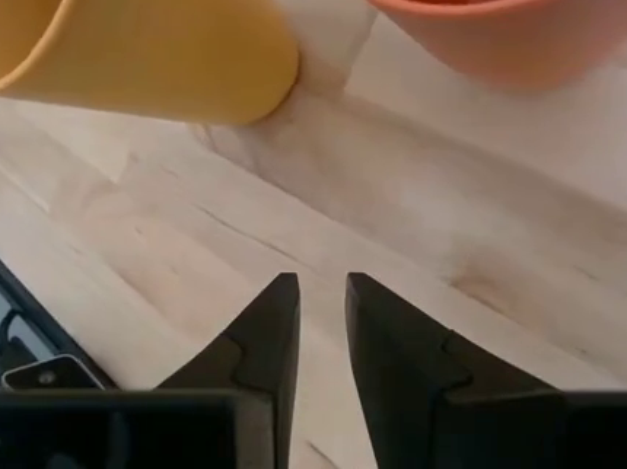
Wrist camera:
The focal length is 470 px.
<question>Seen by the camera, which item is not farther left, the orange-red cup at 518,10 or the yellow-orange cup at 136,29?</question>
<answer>The orange-red cup</answer>
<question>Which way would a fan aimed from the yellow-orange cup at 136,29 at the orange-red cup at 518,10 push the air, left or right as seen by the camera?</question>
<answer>Right</answer>
